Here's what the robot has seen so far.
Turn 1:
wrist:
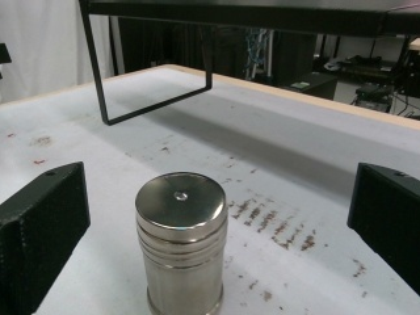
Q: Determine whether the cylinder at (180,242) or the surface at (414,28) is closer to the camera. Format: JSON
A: {"result": "cylinder at (180,242)"}
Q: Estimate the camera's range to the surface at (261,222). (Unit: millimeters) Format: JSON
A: {"result_mm": 224}
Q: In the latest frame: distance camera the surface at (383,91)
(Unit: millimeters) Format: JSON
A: {"result_mm": 1477}
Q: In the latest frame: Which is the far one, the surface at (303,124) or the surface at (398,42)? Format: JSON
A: {"result": "surface at (398,42)"}
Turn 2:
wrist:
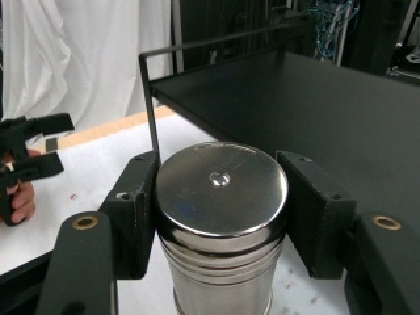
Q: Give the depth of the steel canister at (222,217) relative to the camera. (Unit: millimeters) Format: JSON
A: {"result_mm": 68}
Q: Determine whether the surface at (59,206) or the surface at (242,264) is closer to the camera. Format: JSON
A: {"result": "surface at (242,264)"}
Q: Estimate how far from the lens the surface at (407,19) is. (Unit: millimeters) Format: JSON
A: {"result_mm": 2569}
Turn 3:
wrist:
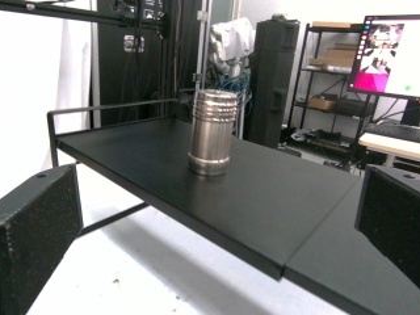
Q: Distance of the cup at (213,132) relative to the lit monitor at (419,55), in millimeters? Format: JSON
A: {"result_mm": 1455}
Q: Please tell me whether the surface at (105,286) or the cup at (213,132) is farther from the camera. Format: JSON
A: {"result": "surface at (105,286)"}
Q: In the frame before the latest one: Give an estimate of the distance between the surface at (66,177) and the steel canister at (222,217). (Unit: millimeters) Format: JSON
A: {"result_mm": 404}
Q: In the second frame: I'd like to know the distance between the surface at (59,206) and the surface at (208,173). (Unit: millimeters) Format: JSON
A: {"result_mm": 347}
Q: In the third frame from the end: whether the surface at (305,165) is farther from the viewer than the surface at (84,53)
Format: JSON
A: {"result": false}
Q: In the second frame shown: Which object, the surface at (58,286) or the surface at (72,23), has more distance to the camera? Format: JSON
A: {"result": "surface at (72,23)"}
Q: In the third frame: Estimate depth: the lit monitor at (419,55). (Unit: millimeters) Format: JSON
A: {"result_mm": 1314}
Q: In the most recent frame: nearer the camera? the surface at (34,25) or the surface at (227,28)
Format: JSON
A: {"result": "surface at (34,25)"}
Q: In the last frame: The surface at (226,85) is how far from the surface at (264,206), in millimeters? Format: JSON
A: {"result_mm": 2245}
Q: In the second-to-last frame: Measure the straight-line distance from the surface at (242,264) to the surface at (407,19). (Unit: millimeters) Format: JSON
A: {"result_mm": 3262}
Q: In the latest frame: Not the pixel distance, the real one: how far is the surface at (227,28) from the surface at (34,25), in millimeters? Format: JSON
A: {"result_mm": 1697}
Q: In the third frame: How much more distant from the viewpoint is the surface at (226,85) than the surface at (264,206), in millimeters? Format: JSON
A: {"result_mm": 2151}
